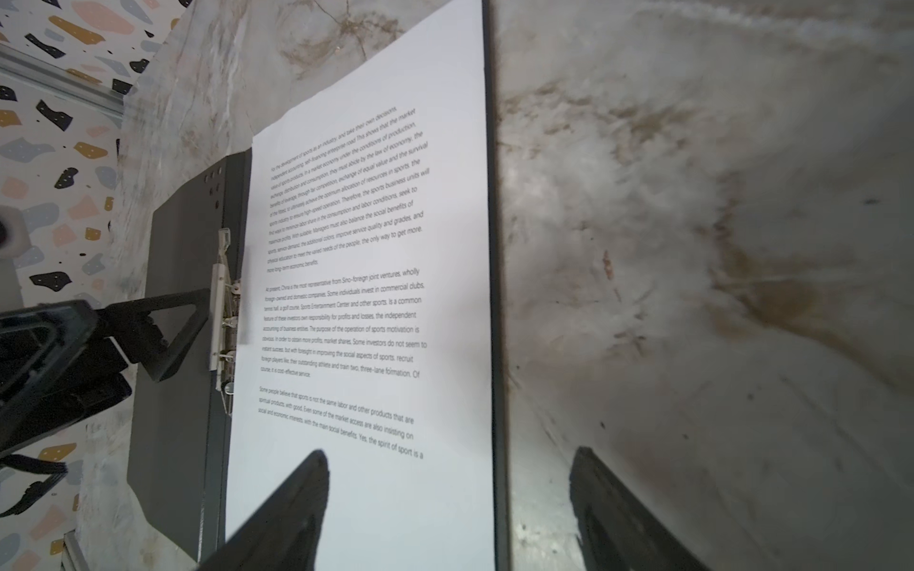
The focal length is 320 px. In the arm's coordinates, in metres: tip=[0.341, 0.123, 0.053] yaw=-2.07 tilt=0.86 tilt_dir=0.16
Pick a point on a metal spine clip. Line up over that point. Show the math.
Metal spine clip: pixel (223, 288)
Going straight down, the gripper lands at: (498, 437)
Error right in the picture ≈ -0.203 m
Error up in the picture ≈ 0.071 m
Picture right, in the arm's axes = (cos(yaw), sin(yaw)) = (cos(-2.07), sin(-2.07)) = (-0.479, -0.878)
Picture up, in the arm's axes = (-sin(yaw), cos(yaw)) = (0.878, -0.479)
Move = error right × picture right + error up × picture up = -0.203 × (-0.479, -0.878) + 0.071 × (0.878, -0.479) = (0.160, 0.144) m
Goal = tip + move = (0.341, 0.123) + (0.160, 0.144) = (0.501, 0.267) m
Distance to move = √(0.160² + 0.144²) = 0.215 m
Lined up to begin with (within 0.02 m)? 0.215 ≥ 0.02, so no
